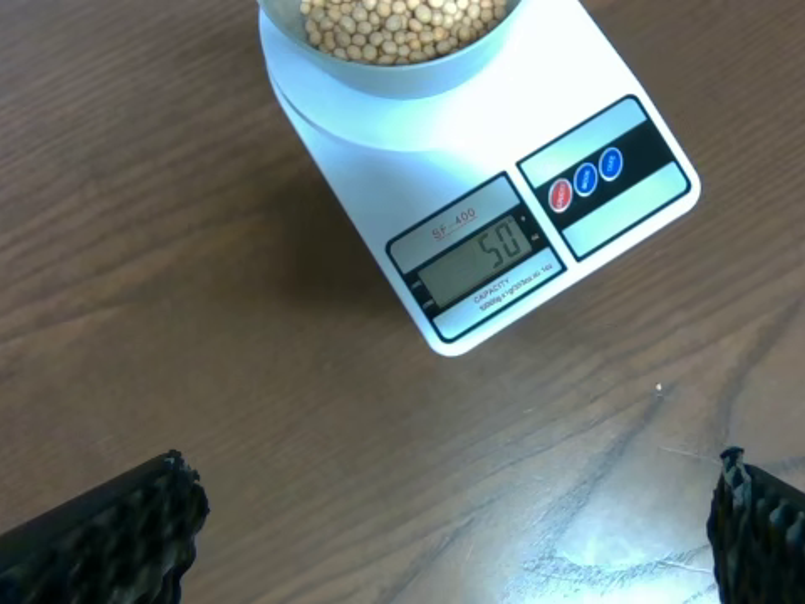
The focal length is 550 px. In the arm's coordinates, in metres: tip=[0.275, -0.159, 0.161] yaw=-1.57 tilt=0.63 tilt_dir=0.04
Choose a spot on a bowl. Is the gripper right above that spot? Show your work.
Bowl: pixel (394, 49)
Where the gripper would land: (466, 435)
Error right in the image ≈ -0.032 m
Error up in the image ≈ 0.164 m
Image right, in the arm's axes = (cos(yaw), sin(yaw)) = (cos(-1.57), sin(-1.57)) = (0.001, -1.000)
Image up, in the arm's axes = (-sin(yaw), cos(yaw)) = (1.000, 0.001)
Move = error right * image right + error up * image up = -0.032 * (0.001, -1.000) + 0.164 * (1.000, 0.001) = (0.164, 0.032) m
New position = tip + move = (0.275, -0.159) + (0.164, 0.032) = (0.439, -0.127) m
Distance to move = sqrt(0.164^2 + 0.032^2) = 0.167 m
Lined up (within 0.02 m)? 0.167 >= 0.02, so no
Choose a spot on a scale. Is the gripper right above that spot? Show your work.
Scale: pixel (473, 200)
Where the gripper would land: (466, 435)
Error right in the image ≈ 0.002 m
Error up in the image ≈ 0.108 m
Image right, in the arm's axes = (cos(yaw), sin(yaw)) = (cos(-1.57), sin(-1.57)) = (0.001, -1.000)
Image up, in the arm's axes = (-sin(yaw), cos(yaw)) = (1.000, 0.001)
Move = error right * image right + error up * image up = 0.002 * (0.001, -1.000) + 0.108 * (1.000, 0.001) = (0.108, -0.002) m
New position = tip + move = (0.275, -0.159) + (0.108, -0.002) = (0.383, -0.161) m
Distance to move = sqrt(0.108^2 + (-0.002)^2) = 0.108 m
Lined up (within 0.02 m)? 0.108 >= 0.02, so no
